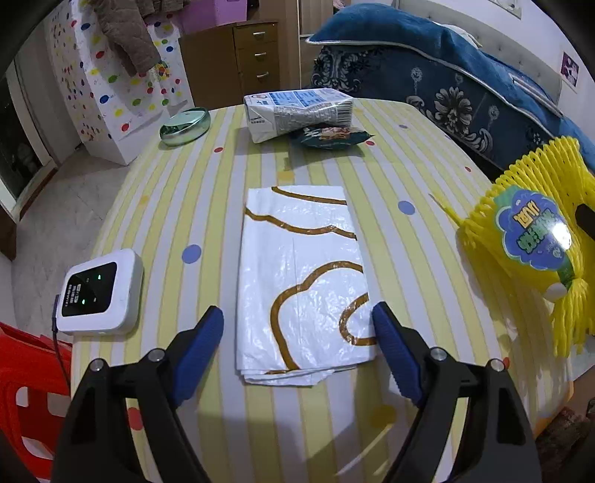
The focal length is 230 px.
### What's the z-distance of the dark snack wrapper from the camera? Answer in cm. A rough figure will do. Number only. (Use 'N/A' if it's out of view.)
18

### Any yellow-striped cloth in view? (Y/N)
Y

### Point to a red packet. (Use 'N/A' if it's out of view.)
N/A

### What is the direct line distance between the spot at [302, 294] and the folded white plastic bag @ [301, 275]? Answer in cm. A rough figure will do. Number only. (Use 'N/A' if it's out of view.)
1

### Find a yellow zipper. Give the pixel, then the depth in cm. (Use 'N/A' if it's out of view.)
N/A

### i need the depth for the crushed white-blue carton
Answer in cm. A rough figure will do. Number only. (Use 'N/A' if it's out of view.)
18

